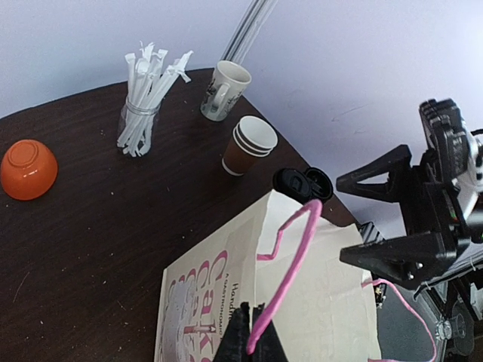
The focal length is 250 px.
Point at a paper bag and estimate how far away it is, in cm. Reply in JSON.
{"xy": [324, 322], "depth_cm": 22.4}
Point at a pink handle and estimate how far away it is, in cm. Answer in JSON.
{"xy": [253, 338], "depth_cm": 6.8}
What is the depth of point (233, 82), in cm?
53.8
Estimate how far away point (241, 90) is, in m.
0.572
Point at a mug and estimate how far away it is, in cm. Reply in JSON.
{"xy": [230, 79], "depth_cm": 53.3}
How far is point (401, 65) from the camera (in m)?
0.509
